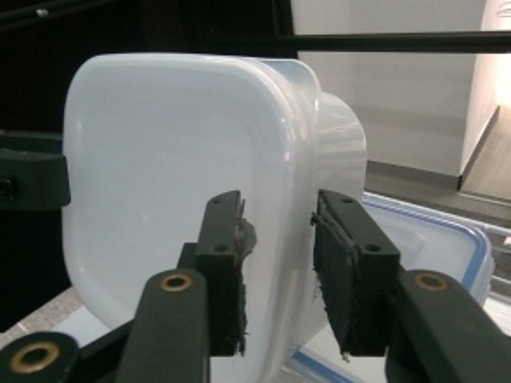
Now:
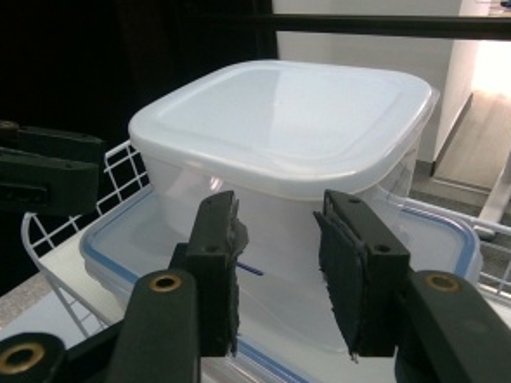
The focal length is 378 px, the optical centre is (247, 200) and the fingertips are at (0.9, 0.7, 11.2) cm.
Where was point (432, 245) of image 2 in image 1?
[446, 251]
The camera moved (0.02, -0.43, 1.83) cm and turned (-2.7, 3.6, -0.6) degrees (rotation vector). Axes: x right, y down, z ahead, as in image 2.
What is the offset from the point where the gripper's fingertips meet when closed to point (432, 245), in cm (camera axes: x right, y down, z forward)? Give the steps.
Same point in image 1: (446, 251)
Lens distortion: small
Corrected for the turn = (446, 251) rotated by (2.7, -3.6, 0.6) degrees = (415, 234)
Parallax in x = 415 − 432 = -17 px
Pixels from centre = 415 − 247 = 168 px
Depth = (focal length × move right − pixels from centre × move ahead) / parallax = (378 × 0.02 − 168 × 1.83) / (-17) = (7.56 − 307.44) / (-17) = -299.88 / (-17) = 17.6 cm
Right of the camera = (x − centre x) × depth / focal length = (432 − 247) × 17.6 / 378 = 8.6 cm
Down from the camera = (y − centre y) × depth / focal length = (245 − 200) × 17.6 / 378 = 2.1 cm
Offset = (right, down, depth) − fingertips = (8.6, 2.1, 17.6) − (0.9, 0.7, 11.2) = (7.7, 1.4, 6.4) cm
Between the fingers? no
